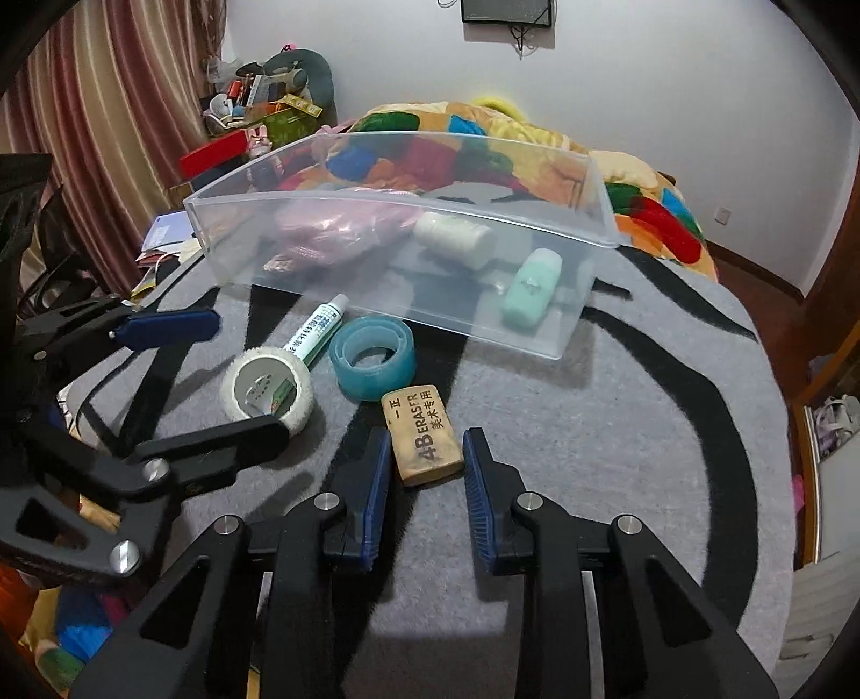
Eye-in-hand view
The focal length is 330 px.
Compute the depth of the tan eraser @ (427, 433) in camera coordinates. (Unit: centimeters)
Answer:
about 12.3 centimeters
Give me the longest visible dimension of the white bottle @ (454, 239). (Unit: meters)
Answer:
about 0.034 meters
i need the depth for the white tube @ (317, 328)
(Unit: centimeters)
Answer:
about 16.3 centimeters
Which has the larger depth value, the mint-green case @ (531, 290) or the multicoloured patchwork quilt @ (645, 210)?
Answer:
the multicoloured patchwork quilt
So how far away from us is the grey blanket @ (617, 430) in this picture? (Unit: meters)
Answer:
about 0.128 meters
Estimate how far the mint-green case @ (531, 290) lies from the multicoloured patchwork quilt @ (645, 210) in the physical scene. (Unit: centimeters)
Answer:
about 54.9 centimeters
